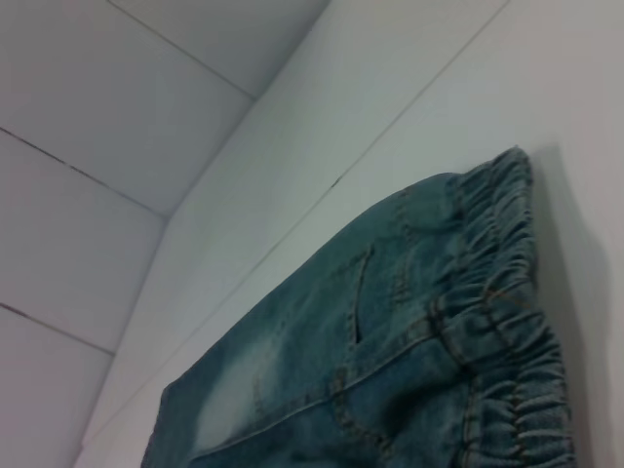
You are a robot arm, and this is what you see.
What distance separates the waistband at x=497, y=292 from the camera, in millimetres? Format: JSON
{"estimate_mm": 225}
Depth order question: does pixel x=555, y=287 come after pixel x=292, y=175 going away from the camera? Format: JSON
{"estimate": false}
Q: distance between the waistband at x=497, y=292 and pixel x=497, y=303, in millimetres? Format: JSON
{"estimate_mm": 4}
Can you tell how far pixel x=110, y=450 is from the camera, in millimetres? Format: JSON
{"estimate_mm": 786}
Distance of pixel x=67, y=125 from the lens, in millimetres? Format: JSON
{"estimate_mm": 1219}
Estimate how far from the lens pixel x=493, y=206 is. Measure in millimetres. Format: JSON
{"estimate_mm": 280}
